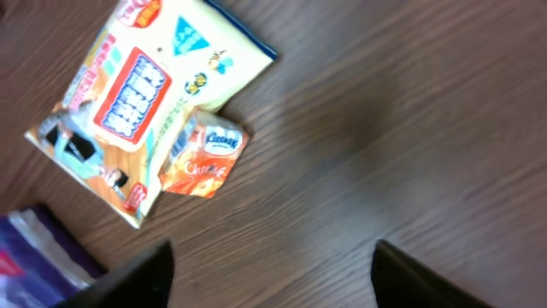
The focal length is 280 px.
For a two-finger grasp, how wide is the glossy snack packet seen at (x=211, y=141)? [meters] Number only. -> 0.052
Please give distance of the red label seen at (x=130, y=106) from the glossy snack packet seen at (x=211, y=141). [meters] Number only. -> 0.086
Planning a pinch grasp: is the red label seen at (x=130, y=106) narrower than the 0.081 m finger gap? -> yep
